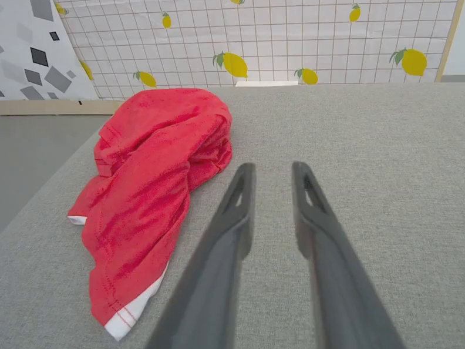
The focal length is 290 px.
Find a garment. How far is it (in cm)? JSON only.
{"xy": [151, 185], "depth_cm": 26.2}
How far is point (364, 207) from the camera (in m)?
0.272
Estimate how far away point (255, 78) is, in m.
1.046
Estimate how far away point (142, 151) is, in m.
0.281
